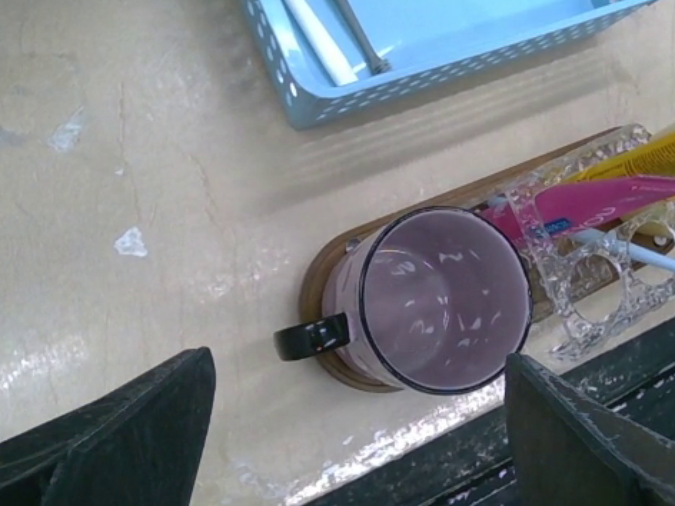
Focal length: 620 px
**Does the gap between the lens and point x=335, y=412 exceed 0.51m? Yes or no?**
no

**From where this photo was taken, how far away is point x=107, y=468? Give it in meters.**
0.095m

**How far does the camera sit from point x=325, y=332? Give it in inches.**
10.9in

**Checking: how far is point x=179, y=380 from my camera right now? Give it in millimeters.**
126mm

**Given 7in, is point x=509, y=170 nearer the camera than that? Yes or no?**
no

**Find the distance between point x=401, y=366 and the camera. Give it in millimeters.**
349mm

